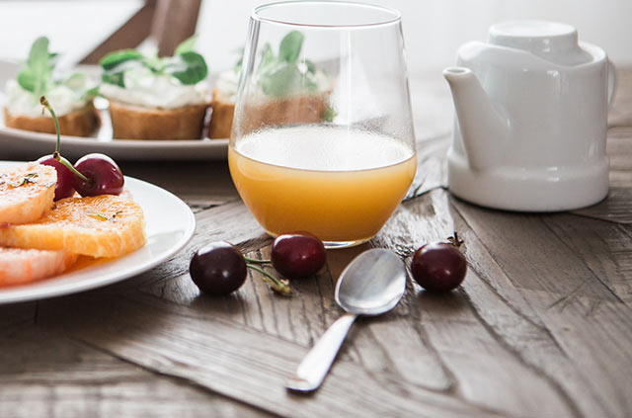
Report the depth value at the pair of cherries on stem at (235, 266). 0.528 meters
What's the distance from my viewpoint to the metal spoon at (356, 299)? 0.520 meters
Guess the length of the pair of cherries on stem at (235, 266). 0.063 meters
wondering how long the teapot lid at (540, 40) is 0.059 meters
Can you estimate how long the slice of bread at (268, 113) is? 0.058 meters
